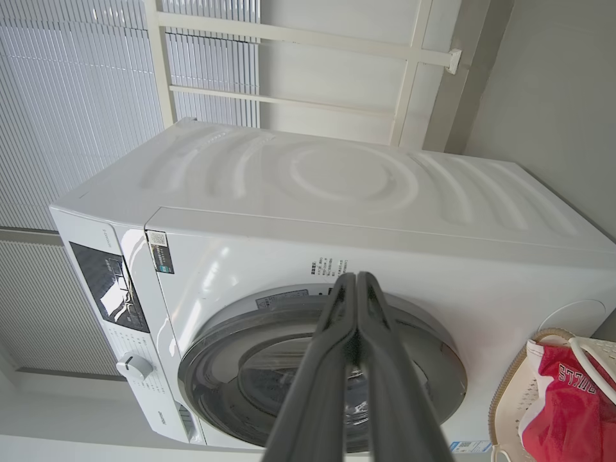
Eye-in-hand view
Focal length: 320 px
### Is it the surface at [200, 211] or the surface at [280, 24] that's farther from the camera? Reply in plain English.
Of the surface at [200, 211] and the surface at [280, 24], the one farther from the camera is the surface at [280, 24].

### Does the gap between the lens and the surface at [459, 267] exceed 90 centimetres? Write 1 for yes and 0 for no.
0

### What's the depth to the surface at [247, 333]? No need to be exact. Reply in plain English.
Measured from the camera, the surface at [247, 333] is 44 centimetres away.

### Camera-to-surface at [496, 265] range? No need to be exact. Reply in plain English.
The depth at the surface at [496, 265] is 39 centimetres.

